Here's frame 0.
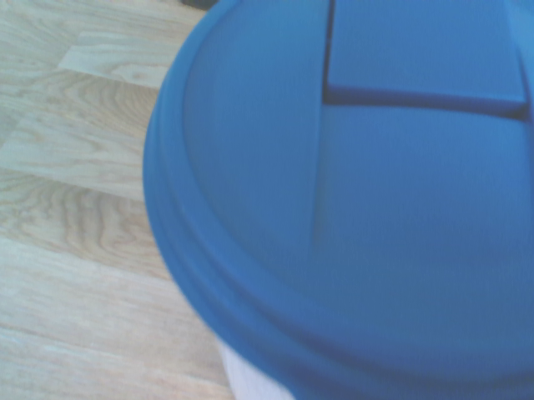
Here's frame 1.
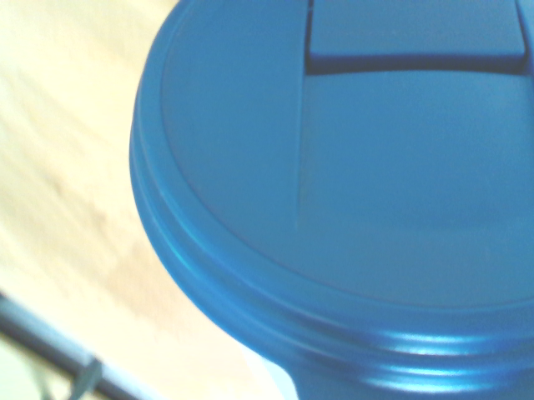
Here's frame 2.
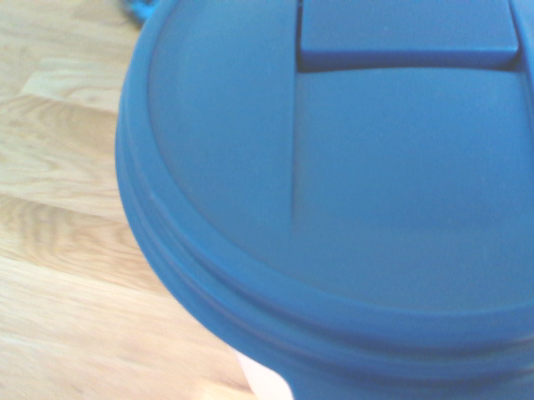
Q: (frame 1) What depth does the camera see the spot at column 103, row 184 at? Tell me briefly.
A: 0.381 m from the camera.
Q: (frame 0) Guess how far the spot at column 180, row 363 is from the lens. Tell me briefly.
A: Roughly 0.296 m.
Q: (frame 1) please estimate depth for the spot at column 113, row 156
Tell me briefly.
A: About 0.379 m.
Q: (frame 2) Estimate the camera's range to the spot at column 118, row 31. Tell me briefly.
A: Close to 0.507 m.
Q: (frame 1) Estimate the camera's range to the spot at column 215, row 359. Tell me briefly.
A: The camera is 0.391 m from the spot at column 215, row 359.
